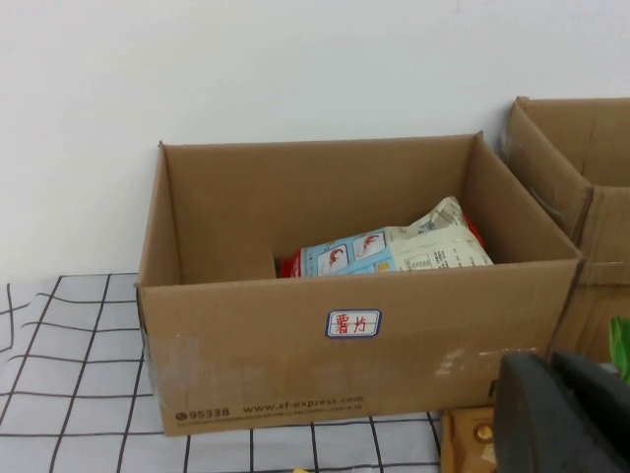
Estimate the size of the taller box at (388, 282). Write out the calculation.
Real span ≈ 29.9 cm
Edge pixels: (139, 291), (573, 276)
Span in pixels = √((573 - 139)² + (291 - 276)²) = 434 px
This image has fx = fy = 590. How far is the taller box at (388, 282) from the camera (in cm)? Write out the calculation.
Distance = focal length × real span / span in pixels = 590 × 29.9 / 434 = 40.6 cm
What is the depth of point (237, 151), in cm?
55.3
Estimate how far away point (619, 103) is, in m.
0.586
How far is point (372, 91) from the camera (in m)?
0.555
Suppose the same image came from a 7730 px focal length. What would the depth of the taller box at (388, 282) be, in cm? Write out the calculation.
Distance = focal length × real span / span in pixels = 7730 × 29.9 / 434 = 532.6 cm
